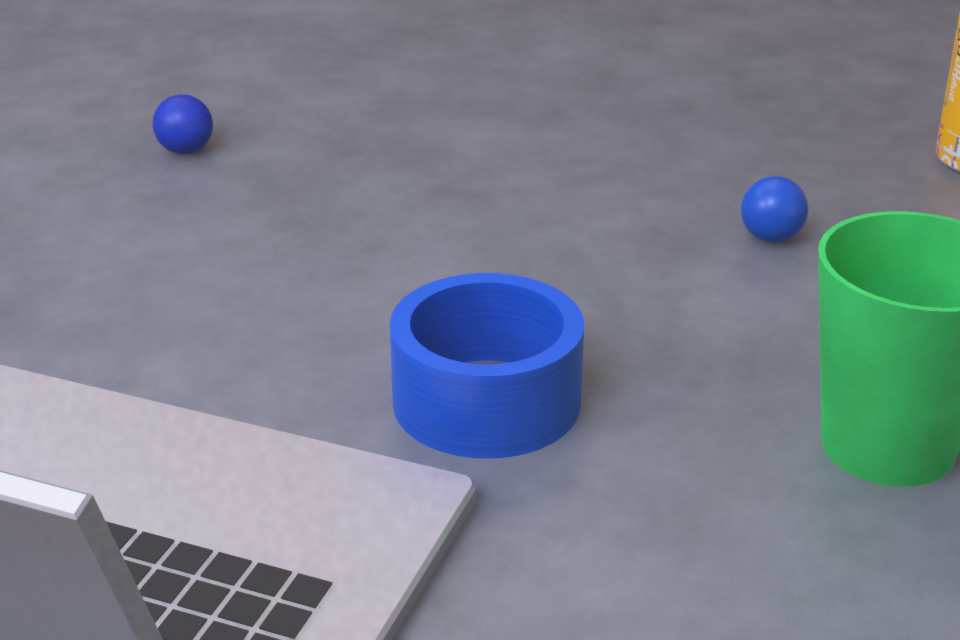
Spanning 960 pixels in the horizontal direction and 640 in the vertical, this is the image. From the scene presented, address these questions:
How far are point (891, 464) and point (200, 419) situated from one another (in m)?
0.329

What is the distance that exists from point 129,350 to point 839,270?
14.66 inches

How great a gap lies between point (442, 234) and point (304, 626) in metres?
0.356

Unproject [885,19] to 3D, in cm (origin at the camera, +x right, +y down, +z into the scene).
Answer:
(33.1, -24.6, 122.1)

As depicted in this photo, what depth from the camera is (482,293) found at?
77.1 centimetres

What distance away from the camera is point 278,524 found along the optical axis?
2.166ft

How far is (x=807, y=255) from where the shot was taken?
88.9 centimetres

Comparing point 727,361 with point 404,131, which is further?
point 404,131

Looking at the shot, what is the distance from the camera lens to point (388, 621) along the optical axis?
609 mm

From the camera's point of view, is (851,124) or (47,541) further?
(851,124)

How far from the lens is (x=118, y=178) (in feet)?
3.203

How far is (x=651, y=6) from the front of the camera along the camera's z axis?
1.247 metres

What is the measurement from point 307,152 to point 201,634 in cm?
47.3

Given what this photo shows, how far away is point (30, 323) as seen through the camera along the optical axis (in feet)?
2.706

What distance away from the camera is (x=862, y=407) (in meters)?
0.682

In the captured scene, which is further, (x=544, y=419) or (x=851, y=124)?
(x=851, y=124)

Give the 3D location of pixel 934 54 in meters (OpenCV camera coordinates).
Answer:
(0.352, -0.206, 1.157)

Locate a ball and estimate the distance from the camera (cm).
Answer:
(182, 124), 98.1 cm
